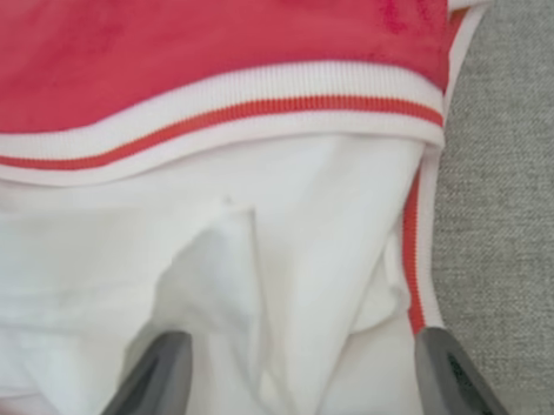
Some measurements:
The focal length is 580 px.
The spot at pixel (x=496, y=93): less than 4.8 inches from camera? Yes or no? No
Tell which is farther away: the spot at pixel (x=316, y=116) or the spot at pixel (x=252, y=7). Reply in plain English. Comparing the spot at pixel (x=316, y=116) with the spot at pixel (x=252, y=7), the object at greater depth is the spot at pixel (x=252, y=7).
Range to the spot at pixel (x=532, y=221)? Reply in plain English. The spot at pixel (x=532, y=221) lies at roughly 5.5 inches from the camera.
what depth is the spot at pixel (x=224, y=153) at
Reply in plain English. The camera is separated from the spot at pixel (x=224, y=153) by 5.5 inches.
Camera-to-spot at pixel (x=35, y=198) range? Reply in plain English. The depth of the spot at pixel (x=35, y=198) is 5.7 inches.
